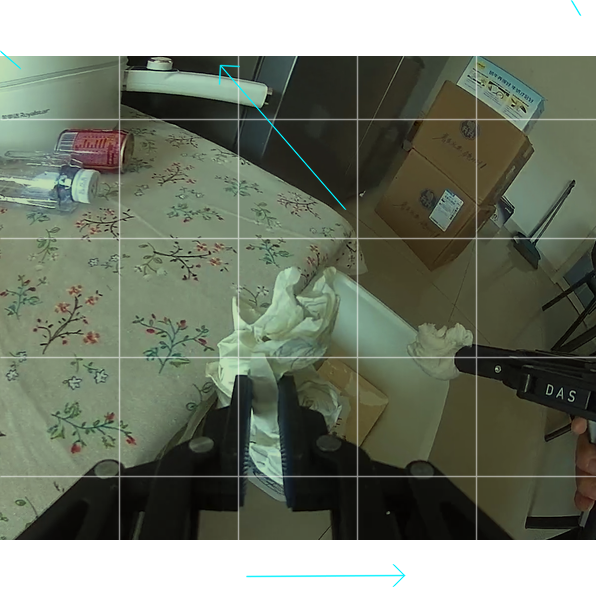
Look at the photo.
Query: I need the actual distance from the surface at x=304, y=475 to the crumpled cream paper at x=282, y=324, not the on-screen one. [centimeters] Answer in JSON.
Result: {"value_cm": 7.1}
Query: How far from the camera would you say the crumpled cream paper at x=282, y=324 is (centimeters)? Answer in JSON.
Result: {"value_cm": 12.9}
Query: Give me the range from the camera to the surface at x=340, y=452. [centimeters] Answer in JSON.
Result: {"value_cm": 7.2}
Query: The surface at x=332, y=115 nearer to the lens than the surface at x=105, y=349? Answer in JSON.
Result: {"value": false}
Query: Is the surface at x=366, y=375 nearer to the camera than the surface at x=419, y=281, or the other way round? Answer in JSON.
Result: {"value": "surface at x=366, y=375"}
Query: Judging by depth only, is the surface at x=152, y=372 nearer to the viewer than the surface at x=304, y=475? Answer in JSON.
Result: {"value": false}
